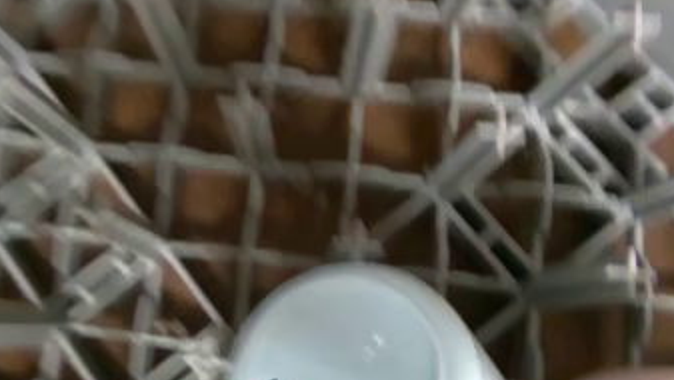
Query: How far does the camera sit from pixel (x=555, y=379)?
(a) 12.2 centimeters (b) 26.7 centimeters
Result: (b)
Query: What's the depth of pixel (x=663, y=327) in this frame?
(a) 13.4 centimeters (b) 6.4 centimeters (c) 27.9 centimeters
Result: (c)
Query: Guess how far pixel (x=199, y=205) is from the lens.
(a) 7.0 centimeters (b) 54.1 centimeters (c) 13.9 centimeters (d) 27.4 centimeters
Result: (d)
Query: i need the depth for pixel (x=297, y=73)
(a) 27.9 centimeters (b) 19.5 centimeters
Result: (a)
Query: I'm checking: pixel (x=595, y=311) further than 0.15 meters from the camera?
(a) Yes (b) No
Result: (a)
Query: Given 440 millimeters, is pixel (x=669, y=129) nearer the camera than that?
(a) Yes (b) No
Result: (a)
